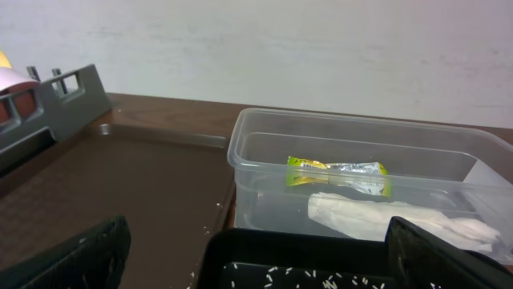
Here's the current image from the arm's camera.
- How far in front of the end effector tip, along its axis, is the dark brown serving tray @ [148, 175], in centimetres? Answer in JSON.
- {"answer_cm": 25.1}
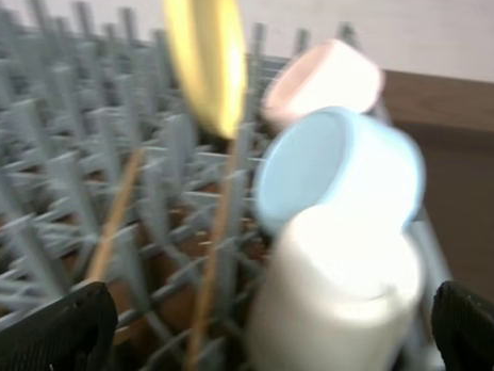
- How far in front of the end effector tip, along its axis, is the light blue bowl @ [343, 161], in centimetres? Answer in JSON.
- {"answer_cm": 11.1}
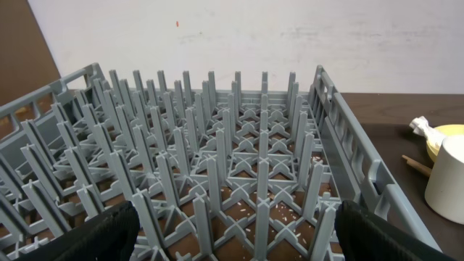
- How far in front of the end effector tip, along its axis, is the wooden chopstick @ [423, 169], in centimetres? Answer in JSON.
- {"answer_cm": 20.9}
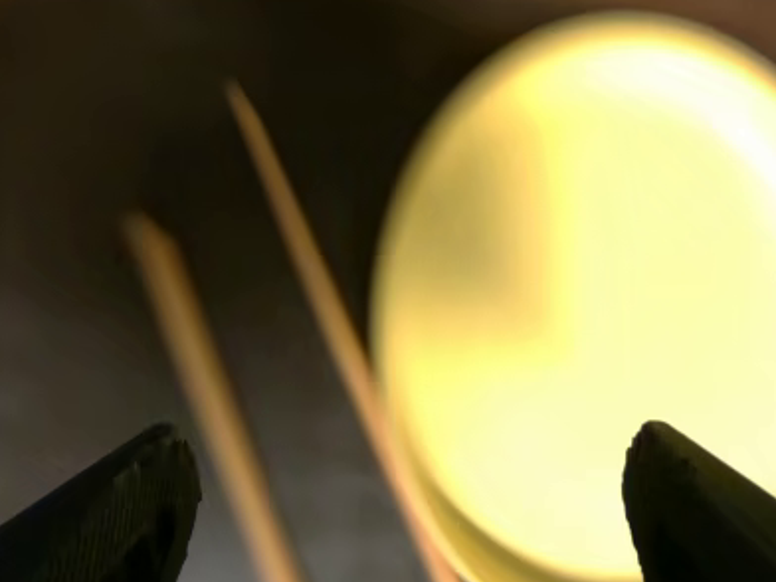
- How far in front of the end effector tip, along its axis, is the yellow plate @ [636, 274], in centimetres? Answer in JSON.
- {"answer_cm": 12.4}
